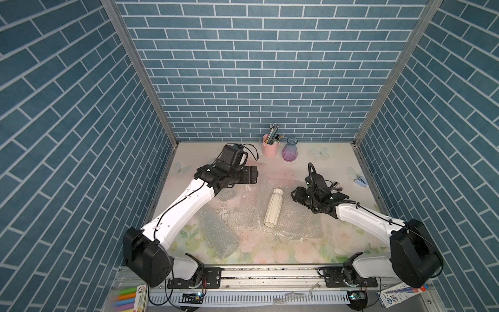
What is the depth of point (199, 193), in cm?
49.1
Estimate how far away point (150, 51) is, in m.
0.848
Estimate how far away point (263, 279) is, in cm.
76.7
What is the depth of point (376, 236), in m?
0.504
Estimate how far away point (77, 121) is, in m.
0.593
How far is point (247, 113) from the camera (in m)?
1.108
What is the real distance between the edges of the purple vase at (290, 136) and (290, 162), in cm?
15.1
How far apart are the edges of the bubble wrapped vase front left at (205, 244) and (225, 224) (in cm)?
11.6
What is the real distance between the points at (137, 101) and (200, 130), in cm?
38.3
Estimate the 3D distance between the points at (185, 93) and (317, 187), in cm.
81.3
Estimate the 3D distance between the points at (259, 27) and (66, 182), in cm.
85.5
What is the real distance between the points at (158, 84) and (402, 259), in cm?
116.4
